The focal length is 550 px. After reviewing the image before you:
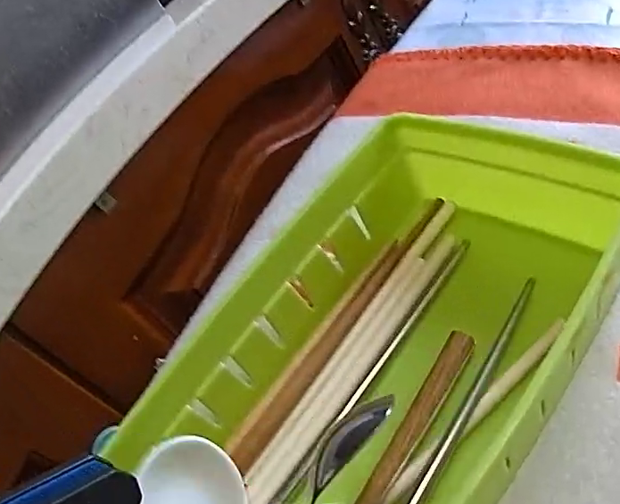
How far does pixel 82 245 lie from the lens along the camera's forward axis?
30.3 centimetres

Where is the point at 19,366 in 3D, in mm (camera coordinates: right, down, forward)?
(-167, 58, 276)

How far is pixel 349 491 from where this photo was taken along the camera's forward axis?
17.3 cm

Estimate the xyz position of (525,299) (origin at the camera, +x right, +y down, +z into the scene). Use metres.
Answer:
(0.081, 0.015, 0.194)

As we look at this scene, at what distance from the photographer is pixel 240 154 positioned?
40.4cm

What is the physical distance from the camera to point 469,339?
191mm

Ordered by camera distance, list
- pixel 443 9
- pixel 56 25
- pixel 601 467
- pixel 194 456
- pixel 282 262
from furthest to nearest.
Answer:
pixel 443 9, pixel 56 25, pixel 282 262, pixel 194 456, pixel 601 467

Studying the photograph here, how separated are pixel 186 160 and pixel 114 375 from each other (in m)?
0.149

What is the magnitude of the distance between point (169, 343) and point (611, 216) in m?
0.289

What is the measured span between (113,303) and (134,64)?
148mm

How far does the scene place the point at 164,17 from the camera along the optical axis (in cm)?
36.2

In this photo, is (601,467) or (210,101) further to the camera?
(210,101)

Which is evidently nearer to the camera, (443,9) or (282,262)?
(282,262)

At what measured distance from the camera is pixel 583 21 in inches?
12.89

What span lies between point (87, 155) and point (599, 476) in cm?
27.9

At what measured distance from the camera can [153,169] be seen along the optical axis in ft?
1.100

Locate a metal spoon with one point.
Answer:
(352, 438)

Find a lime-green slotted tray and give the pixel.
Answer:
(526, 148)

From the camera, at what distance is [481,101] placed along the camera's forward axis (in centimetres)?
29.6
